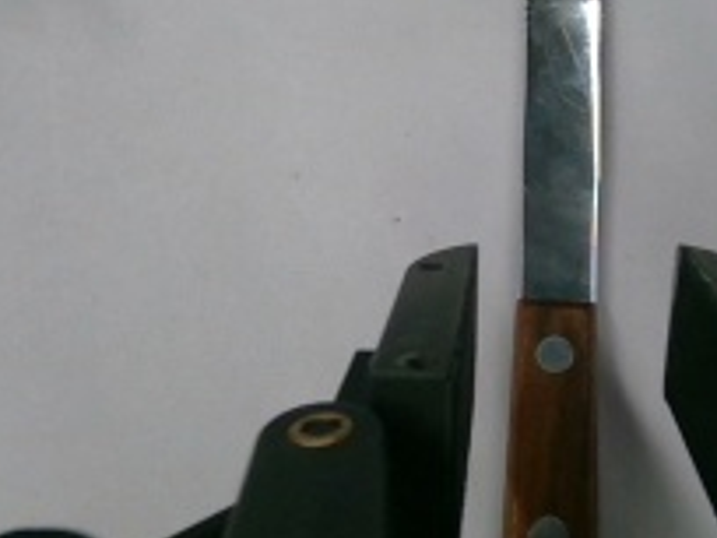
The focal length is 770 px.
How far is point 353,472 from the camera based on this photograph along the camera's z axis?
6.4 cm

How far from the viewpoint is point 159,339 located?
14.6 cm

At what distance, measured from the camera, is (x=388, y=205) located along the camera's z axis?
0.143 meters

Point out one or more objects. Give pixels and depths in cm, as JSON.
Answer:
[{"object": "knife", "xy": [564, 181], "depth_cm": 13.1}]

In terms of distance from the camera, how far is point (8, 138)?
16.8 centimetres

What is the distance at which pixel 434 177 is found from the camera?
14.2 cm

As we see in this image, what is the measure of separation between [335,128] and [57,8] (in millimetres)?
71

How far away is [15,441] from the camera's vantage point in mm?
146

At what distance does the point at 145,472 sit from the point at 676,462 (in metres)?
0.089

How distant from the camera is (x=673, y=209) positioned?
0.423ft

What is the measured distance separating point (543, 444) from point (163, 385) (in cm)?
6.8

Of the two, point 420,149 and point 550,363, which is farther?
point 420,149

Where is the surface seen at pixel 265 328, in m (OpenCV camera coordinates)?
(-0.016, 0.011, 0.141)

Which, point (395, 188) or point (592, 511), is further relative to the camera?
point (395, 188)

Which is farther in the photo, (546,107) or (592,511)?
(546,107)

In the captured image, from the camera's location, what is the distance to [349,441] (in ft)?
0.223

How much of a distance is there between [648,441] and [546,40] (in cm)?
7.7

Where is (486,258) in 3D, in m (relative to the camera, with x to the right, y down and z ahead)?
(0.023, -0.002, 0.135)
